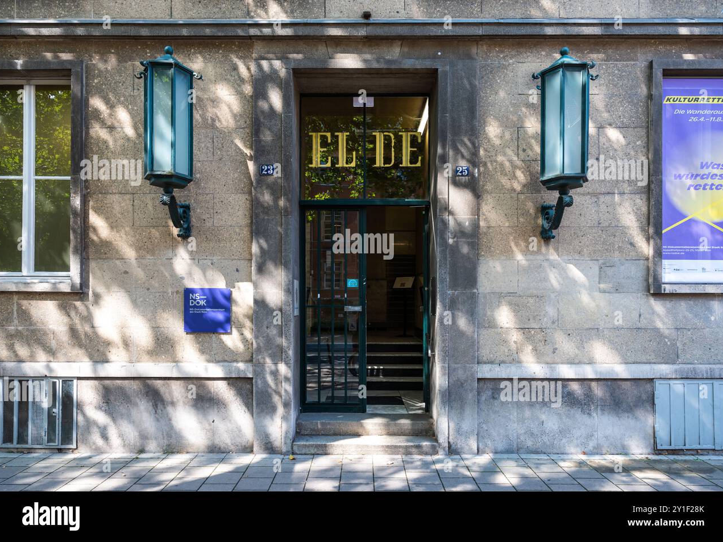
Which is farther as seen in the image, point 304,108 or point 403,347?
point 403,347

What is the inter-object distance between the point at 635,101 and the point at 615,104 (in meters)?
0.23

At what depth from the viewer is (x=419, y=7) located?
5.38 metres

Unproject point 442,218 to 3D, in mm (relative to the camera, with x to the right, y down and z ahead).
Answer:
(942, -612, 5403)

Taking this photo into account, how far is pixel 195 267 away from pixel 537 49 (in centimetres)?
474

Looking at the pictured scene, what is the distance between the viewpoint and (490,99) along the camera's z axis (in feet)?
17.8

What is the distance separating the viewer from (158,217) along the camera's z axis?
5458 mm

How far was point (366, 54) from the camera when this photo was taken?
5461 mm

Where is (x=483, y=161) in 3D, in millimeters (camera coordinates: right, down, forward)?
(1429, -1283, 5440)

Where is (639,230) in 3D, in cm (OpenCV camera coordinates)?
(324, -47, 541)

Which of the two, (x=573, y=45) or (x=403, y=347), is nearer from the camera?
(x=573, y=45)

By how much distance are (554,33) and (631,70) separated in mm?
1022

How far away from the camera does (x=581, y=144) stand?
15.5 feet

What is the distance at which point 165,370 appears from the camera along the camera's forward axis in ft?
17.5

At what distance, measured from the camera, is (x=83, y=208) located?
5434 millimetres

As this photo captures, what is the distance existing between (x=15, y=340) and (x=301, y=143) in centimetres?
415

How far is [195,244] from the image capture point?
5.44 m

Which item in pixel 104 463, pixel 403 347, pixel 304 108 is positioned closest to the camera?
pixel 104 463

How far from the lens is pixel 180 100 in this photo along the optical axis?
4.85 m

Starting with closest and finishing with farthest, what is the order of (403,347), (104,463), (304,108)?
(104,463) → (304,108) → (403,347)

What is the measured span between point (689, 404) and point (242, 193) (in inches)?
224

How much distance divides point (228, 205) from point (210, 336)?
1.55 metres
